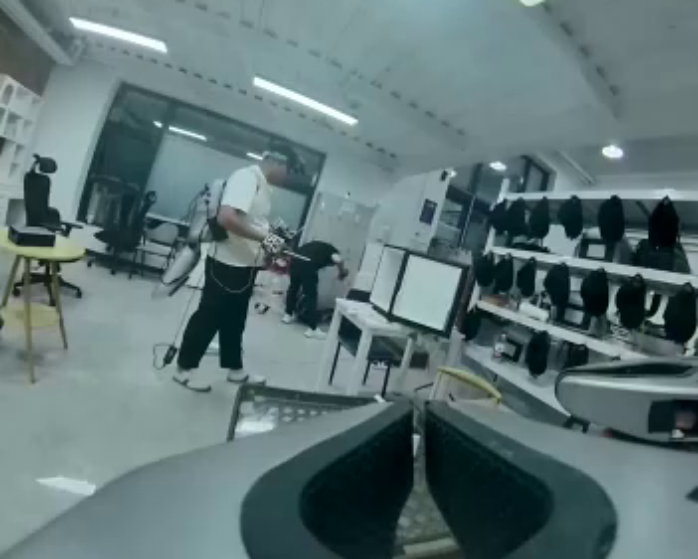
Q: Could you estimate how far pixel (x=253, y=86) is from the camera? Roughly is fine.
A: 3.8 m
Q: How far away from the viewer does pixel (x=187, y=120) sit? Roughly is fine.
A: 4.3 m
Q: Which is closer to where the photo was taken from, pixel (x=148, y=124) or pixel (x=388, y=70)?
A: Pixel (x=388, y=70)
